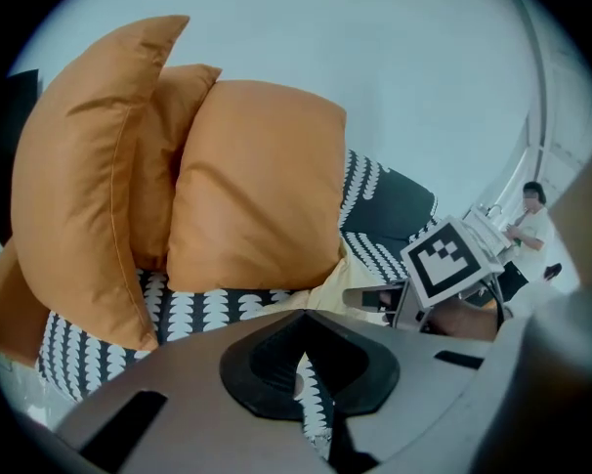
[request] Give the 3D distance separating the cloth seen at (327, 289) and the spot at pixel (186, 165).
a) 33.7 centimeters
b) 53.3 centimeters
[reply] a) 33.7 centimeters
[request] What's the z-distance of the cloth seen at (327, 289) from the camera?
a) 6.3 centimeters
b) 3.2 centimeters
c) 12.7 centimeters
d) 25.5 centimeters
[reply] d) 25.5 centimeters
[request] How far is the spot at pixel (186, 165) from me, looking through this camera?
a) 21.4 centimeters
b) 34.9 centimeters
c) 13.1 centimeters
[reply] a) 21.4 centimeters
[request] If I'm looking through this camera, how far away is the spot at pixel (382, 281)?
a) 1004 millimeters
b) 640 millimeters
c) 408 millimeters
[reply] c) 408 millimeters
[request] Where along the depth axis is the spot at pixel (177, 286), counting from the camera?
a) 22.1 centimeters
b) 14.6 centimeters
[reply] a) 22.1 centimeters
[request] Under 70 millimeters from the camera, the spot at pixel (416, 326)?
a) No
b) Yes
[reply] a) No
